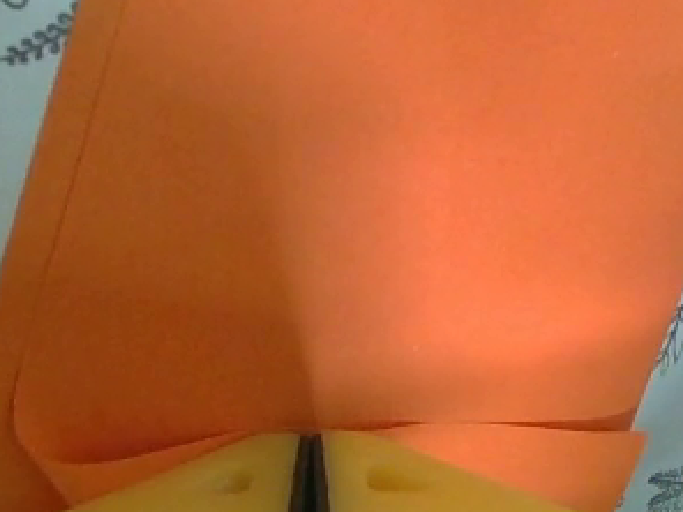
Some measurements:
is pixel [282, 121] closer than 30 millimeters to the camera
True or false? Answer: False.
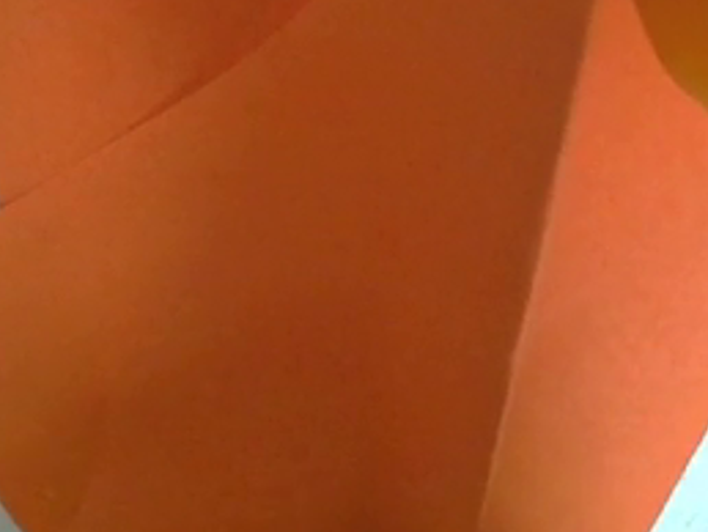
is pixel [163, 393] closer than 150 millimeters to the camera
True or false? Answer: True.
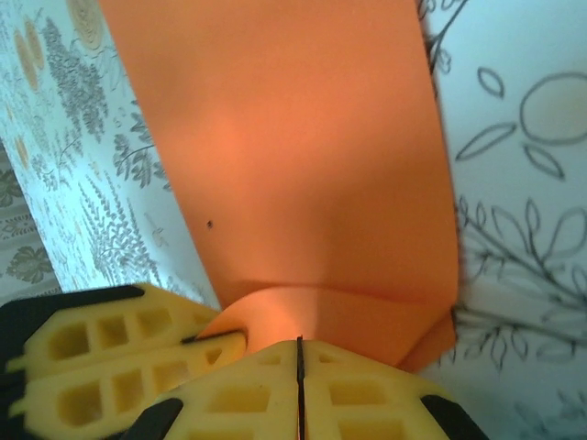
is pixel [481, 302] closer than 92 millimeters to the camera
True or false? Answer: True.
